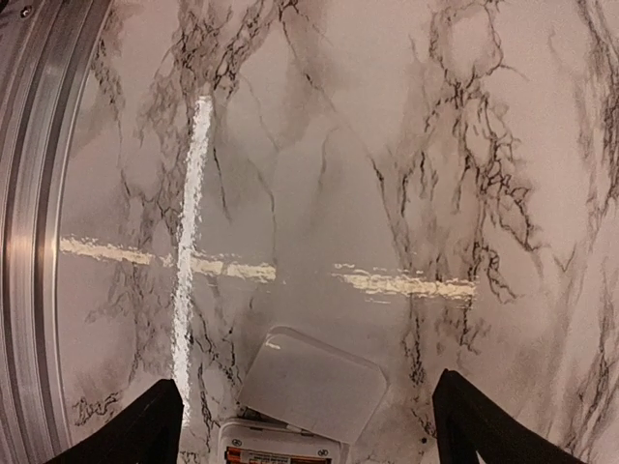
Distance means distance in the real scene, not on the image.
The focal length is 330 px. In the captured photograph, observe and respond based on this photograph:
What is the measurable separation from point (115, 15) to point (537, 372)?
11.72 inches

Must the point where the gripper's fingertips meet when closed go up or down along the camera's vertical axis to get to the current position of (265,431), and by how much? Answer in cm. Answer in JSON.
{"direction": "down", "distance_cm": 3.5}

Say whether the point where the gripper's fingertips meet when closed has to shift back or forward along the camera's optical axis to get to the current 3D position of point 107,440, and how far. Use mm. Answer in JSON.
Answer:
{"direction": "back", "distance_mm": 36}

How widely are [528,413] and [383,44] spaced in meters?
0.204

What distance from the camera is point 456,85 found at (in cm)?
13.7

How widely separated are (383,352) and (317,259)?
0.162 ft

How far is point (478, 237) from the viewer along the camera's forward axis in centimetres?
13.5

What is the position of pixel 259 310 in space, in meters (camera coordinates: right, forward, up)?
(-0.017, 0.134, -0.033)

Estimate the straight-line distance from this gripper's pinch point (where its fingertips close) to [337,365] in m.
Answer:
0.042

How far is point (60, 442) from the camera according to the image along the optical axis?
131 millimetres

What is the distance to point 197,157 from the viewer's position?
13.6 cm

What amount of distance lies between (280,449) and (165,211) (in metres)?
0.112

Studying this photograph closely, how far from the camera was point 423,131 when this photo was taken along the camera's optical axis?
13.7 cm

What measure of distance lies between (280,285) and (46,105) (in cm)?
16.0

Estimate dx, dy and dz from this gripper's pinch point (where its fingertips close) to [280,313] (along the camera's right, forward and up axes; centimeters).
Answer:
(-1.1, 4.0, 1.7)

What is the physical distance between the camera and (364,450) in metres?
0.131

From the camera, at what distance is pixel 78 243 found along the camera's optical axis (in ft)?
0.443

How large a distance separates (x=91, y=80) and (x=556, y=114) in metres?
0.249

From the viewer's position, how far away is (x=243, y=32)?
138mm

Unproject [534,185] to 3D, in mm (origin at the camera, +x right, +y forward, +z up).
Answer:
(114, 136, 22)

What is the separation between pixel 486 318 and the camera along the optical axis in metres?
0.133

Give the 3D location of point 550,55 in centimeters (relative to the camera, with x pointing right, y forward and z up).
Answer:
(14.6, 13.9, 10.2)
